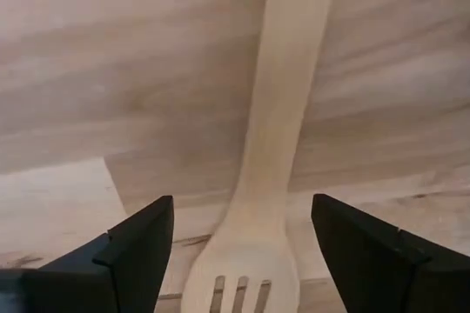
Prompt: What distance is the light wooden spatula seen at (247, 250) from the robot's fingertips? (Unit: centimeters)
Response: 4.3 centimeters

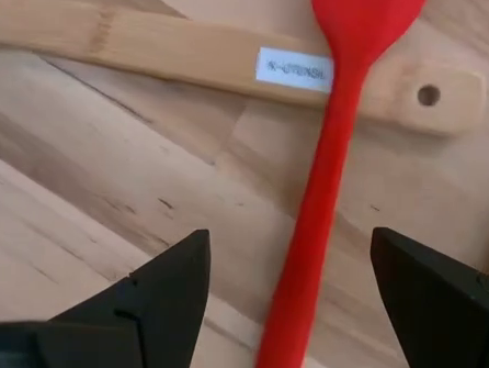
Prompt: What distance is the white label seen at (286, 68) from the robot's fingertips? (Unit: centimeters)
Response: 6.7 centimeters

